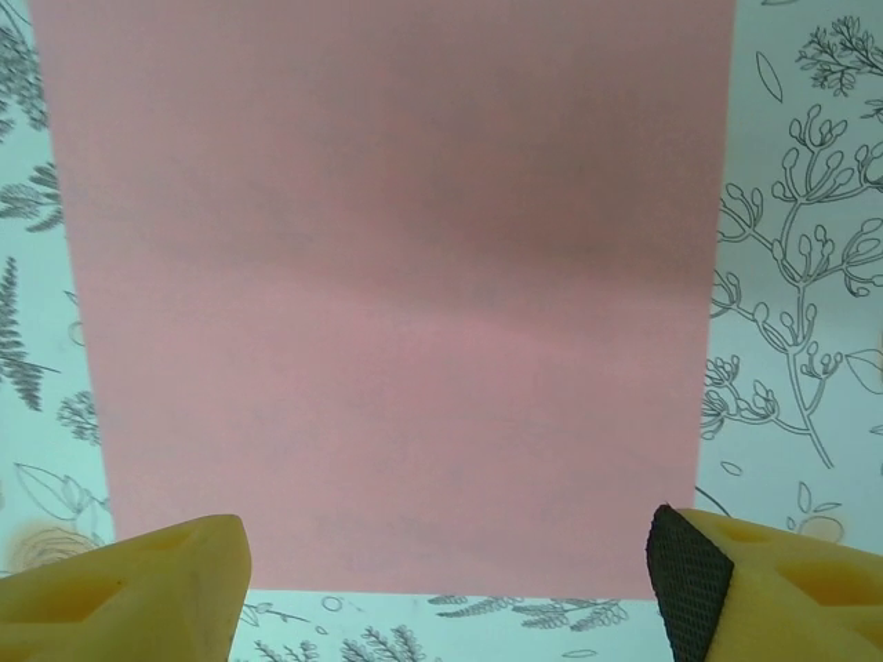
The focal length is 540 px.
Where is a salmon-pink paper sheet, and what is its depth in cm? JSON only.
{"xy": [393, 240], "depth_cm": 15.5}
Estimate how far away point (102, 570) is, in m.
0.070
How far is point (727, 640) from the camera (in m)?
0.071
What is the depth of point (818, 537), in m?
0.166
